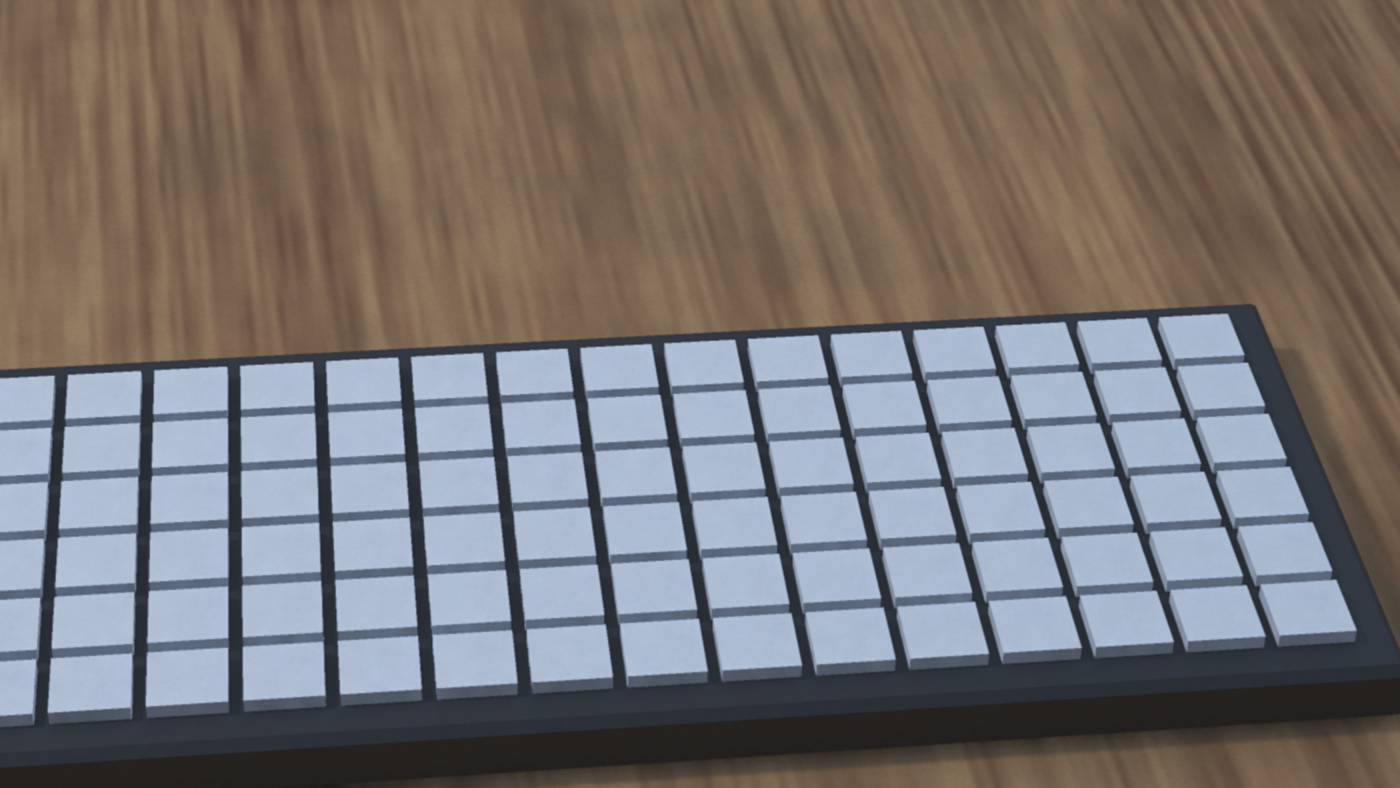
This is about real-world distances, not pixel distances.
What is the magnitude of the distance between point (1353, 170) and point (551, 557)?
266 mm

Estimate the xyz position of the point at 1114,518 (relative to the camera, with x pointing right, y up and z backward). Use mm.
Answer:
(88, -26, -715)

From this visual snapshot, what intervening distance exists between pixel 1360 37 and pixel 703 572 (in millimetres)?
302

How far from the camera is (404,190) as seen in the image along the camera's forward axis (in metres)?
0.841

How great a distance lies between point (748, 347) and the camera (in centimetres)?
76.4

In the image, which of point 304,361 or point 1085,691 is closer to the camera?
point 1085,691

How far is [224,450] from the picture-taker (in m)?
0.728

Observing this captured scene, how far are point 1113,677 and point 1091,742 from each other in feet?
0.049

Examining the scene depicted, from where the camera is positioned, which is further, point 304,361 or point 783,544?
point 304,361

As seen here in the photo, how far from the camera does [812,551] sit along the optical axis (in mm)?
708

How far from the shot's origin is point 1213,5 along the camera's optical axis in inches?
36.23

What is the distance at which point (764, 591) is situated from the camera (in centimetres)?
69.4

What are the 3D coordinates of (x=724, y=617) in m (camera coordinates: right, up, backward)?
(0.005, -0.045, -0.687)

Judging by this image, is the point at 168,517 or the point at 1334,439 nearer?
the point at 168,517

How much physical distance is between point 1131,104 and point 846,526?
21.3 centimetres

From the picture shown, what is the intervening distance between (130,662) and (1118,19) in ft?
1.197

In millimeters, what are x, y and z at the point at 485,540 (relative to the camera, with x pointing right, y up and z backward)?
(-45, -31, -706)

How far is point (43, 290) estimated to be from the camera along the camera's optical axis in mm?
804

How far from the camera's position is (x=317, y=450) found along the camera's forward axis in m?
0.734

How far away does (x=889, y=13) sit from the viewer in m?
0.914

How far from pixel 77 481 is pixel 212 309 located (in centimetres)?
9.0
